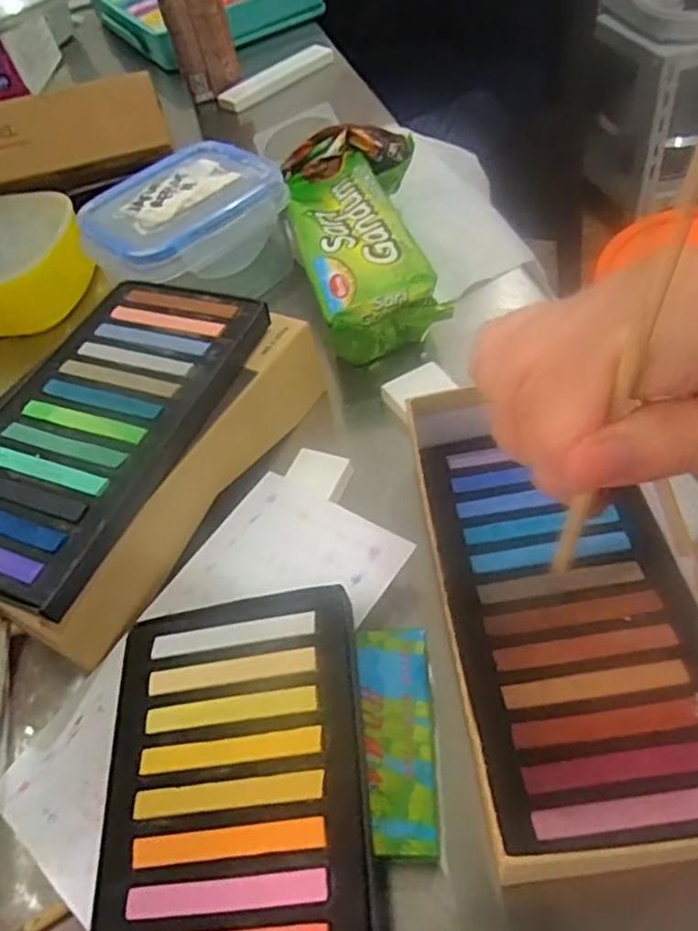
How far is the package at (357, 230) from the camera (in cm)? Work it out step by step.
Endpoints: (333, 125), (386, 355)
Real span ≈ 12.8 cm
Span in pixels = √((386 - 333)² + (355 - 125)²) = 236 px
Focal length ≈ 660 px
Depth = focal length × real span / span in pixels = 660 × 12.8 / 236 = 35.8 cm
